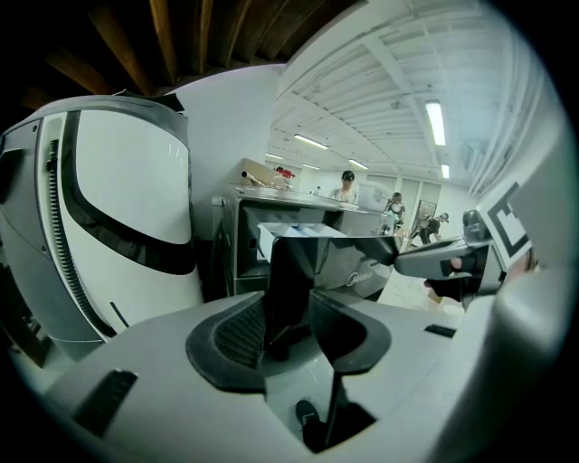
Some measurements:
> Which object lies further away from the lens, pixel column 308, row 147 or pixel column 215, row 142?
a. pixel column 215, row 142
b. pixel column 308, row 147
b
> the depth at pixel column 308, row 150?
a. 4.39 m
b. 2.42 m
a
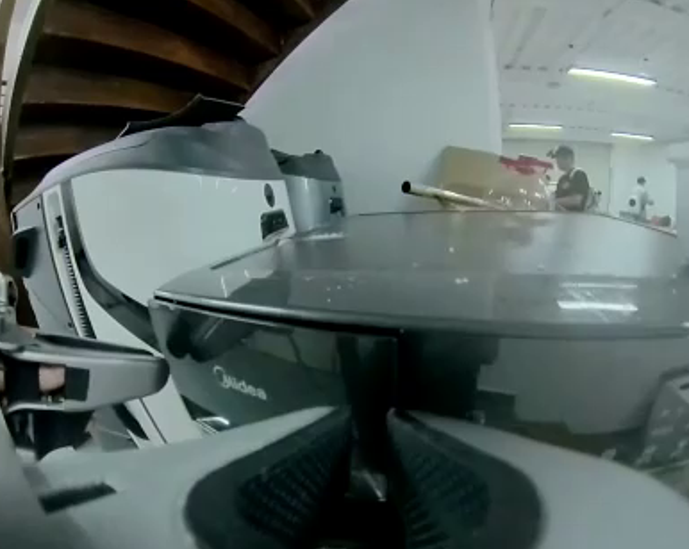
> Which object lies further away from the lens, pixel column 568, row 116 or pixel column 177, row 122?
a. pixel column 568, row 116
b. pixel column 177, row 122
a
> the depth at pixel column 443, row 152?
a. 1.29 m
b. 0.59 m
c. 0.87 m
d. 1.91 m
a
